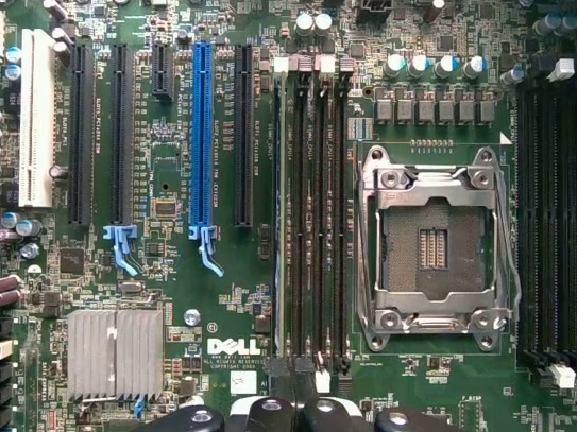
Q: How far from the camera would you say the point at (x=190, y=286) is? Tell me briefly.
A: Roughly 21.1 centimeters from the viewpoint.
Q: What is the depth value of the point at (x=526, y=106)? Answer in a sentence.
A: I'd estimate 21.6 centimeters.
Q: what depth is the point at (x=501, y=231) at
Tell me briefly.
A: About 21.6 centimeters from the camera.
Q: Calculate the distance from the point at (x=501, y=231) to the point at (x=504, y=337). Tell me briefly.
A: roughly 5.4 centimeters
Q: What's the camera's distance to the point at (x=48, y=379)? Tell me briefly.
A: Maybe 20.7 centimeters.
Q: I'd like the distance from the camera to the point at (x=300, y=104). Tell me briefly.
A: Maybe 21.2 centimeters.
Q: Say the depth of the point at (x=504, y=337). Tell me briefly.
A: Approximately 21.8 centimeters.
